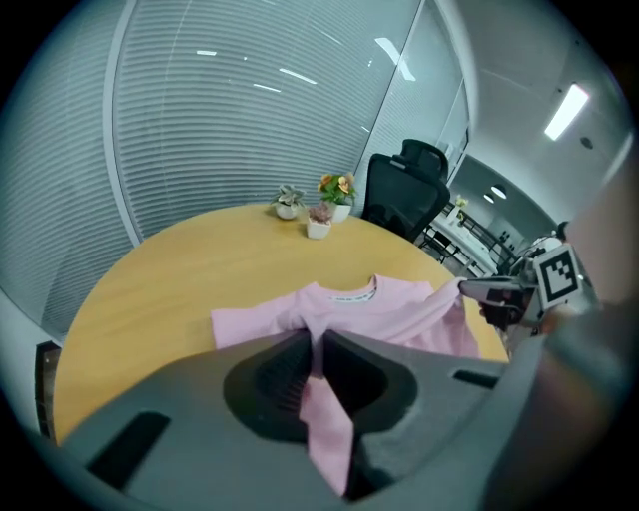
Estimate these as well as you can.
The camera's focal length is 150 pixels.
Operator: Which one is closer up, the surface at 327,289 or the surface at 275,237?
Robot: surface at 327,289
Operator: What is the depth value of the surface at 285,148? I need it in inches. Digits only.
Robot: 20.8
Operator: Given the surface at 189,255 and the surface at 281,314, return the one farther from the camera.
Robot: surface at 189,255
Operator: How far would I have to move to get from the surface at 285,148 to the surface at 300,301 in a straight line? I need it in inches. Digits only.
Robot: 23.9
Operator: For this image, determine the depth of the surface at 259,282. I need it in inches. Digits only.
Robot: 8.9
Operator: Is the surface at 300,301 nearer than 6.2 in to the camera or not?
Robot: nope
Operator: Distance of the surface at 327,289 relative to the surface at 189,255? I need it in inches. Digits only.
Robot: 9.9
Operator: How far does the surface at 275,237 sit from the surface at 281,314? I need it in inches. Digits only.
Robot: 7.7
